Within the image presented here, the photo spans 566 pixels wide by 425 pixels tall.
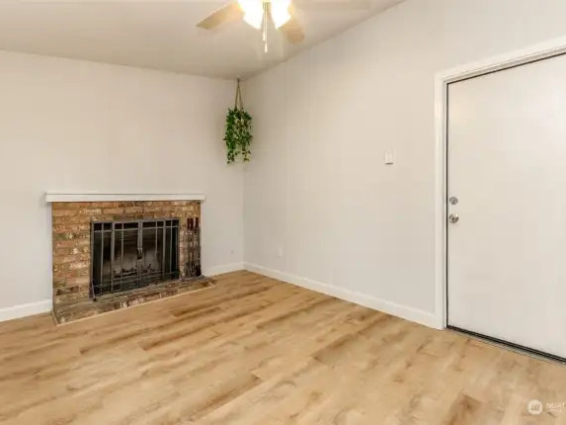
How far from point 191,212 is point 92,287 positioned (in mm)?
1342

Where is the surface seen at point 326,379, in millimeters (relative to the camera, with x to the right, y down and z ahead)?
(263, 1009, 2015)

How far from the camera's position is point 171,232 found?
13.4 ft

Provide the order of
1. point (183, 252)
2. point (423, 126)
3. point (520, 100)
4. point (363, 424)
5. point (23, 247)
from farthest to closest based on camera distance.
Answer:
1. point (183, 252)
2. point (23, 247)
3. point (423, 126)
4. point (520, 100)
5. point (363, 424)

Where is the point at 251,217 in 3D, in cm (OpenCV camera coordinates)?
(-44, 8, 464)

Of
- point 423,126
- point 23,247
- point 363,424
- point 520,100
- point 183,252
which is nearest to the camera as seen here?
point 363,424

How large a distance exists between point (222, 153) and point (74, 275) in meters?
2.26

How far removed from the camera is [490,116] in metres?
2.38

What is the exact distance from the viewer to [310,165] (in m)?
3.70

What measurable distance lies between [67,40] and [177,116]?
1339mm

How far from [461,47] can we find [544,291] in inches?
71.0

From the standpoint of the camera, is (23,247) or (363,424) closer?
(363,424)

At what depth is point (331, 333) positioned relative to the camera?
2.64 m

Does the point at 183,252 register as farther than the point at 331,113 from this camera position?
Yes

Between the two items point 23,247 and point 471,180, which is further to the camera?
point 23,247

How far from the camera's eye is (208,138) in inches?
175

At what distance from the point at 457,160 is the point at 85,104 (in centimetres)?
368

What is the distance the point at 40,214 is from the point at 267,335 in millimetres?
2600

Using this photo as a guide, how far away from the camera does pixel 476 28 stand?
93.5 inches

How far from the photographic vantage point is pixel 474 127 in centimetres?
246

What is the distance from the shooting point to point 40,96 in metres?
3.34

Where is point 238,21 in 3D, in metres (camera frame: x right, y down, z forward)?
(-0.39, -1.67, 2.92)

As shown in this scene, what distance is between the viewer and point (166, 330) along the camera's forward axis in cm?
276
